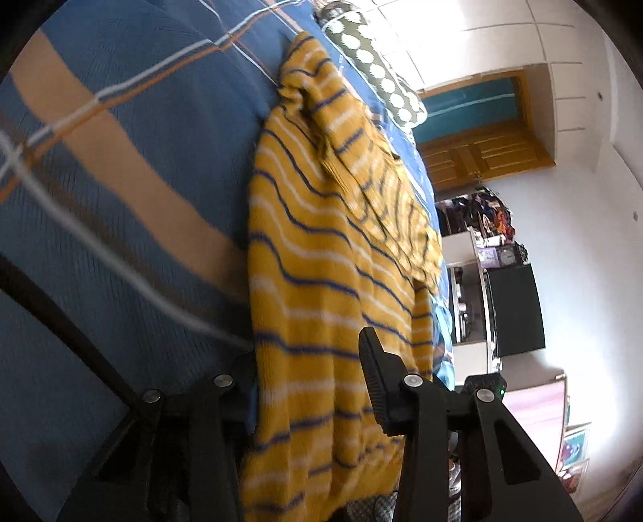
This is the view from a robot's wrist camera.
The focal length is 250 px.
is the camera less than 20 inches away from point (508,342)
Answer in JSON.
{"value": false}
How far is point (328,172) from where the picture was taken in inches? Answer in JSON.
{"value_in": 7.9}
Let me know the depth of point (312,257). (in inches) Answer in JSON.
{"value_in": 6.0}
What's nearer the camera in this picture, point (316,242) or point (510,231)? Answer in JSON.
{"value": "point (316,242)"}
